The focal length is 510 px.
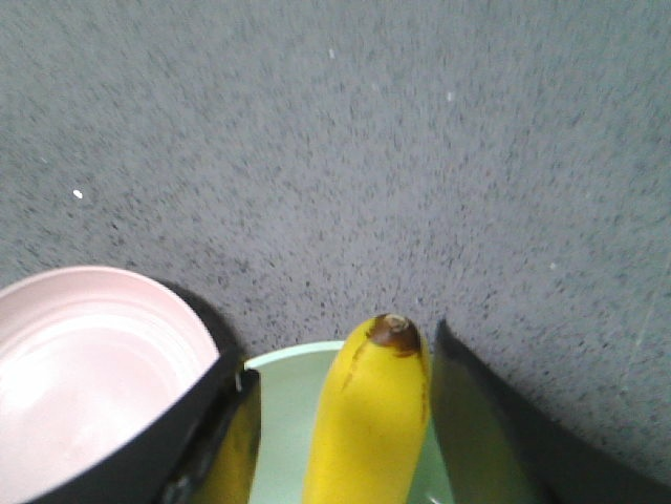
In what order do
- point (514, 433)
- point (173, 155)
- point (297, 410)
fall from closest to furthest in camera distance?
point (514, 433)
point (297, 410)
point (173, 155)

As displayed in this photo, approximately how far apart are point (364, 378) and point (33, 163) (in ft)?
1.138

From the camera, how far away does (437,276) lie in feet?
0.998

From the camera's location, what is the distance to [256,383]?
0.102m

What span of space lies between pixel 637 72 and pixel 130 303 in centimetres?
35.8

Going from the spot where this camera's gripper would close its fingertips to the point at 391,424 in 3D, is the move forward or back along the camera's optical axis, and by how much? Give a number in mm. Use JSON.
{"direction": "forward", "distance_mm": 28}

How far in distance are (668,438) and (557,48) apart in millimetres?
255

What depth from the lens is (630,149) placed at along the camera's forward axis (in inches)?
12.72

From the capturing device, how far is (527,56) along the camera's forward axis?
36.5 cm

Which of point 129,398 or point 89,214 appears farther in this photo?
point 89,214

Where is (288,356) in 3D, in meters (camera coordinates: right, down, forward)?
(-0.017, 0.045, 0.198)

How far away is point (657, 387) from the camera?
0.863 ft

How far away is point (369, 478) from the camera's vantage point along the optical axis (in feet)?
0.513

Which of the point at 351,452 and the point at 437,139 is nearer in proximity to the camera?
the point at 351,452

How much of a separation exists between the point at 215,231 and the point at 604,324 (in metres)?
0.235

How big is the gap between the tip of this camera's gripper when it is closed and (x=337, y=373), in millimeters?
32

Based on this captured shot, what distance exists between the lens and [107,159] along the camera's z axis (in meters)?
0.375

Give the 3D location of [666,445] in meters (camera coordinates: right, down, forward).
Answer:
(0.162, 0.100, 0.252)

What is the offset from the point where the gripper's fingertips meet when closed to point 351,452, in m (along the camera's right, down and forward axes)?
(0.003, 0.030, 0.035)

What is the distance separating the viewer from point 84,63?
422 millimetres

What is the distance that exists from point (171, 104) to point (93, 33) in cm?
11.5

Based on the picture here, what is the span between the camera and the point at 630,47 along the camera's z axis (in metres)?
0.356

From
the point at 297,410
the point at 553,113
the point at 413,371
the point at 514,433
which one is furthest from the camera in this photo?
the point at 553,113

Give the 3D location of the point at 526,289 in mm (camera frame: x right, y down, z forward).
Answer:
(110, 28, 294)

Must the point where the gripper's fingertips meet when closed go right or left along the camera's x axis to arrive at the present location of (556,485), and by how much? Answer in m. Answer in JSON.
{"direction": "right", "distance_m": 0.024}

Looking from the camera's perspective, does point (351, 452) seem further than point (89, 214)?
No

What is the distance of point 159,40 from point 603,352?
38.7cm
